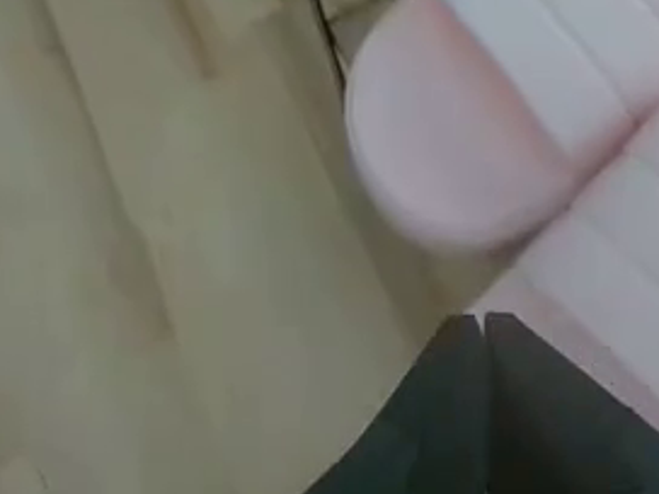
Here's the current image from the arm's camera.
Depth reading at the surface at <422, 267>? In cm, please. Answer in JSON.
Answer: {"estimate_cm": 41.9}
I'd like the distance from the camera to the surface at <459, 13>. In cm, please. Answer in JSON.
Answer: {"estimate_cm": 24.4}
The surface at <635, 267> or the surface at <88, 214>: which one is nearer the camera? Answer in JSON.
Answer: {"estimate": "surface at <635, 267>"}
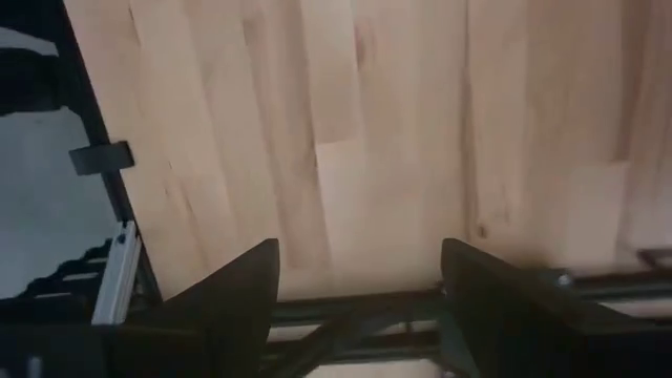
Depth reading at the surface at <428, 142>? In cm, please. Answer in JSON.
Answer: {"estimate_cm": 30.3}
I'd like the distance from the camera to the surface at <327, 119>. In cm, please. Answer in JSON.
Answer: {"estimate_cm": 30.1}
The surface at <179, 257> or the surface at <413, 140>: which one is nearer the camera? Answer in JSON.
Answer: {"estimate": "surface at <413, 140>"}
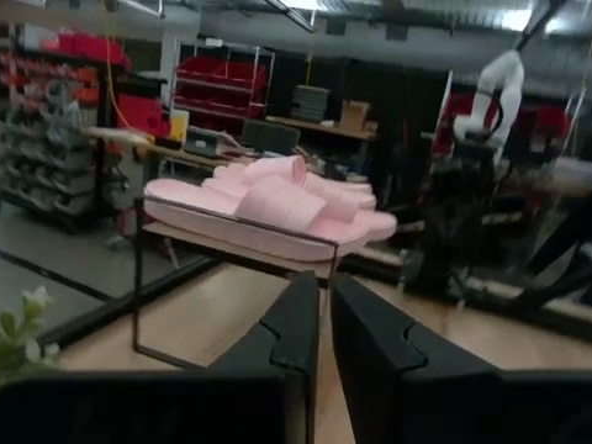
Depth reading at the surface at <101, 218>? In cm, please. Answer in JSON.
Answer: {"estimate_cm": 310.1}
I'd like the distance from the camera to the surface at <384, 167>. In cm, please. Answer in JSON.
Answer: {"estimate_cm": 450.2}
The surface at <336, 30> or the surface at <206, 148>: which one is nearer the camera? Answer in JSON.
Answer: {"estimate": "surface at <206, 148>"}
